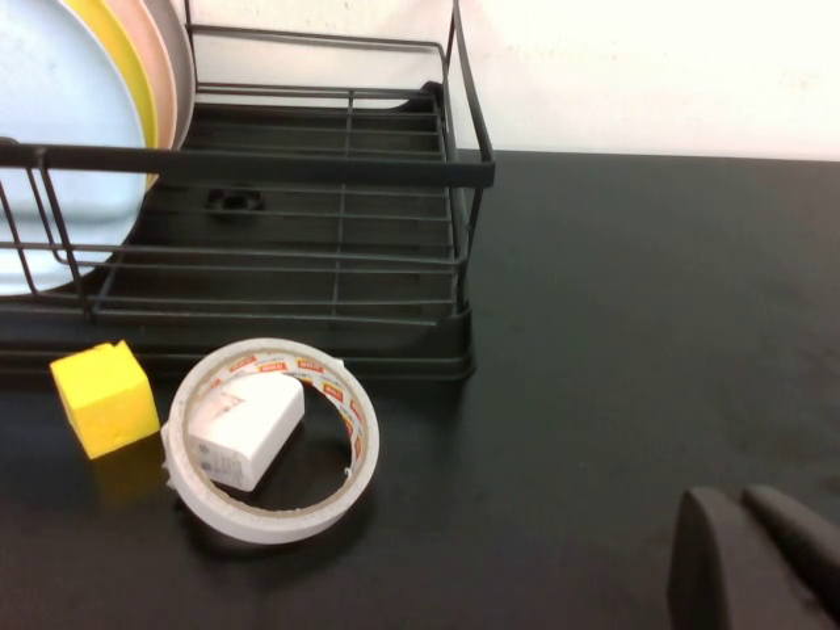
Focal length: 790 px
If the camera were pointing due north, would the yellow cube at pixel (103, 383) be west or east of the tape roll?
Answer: West
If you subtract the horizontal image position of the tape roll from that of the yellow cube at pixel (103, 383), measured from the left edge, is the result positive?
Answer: No
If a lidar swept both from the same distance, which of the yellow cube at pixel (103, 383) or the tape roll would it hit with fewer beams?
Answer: The yellow cube
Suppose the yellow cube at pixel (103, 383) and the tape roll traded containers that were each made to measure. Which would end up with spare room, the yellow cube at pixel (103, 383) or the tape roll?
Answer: The yellow cube
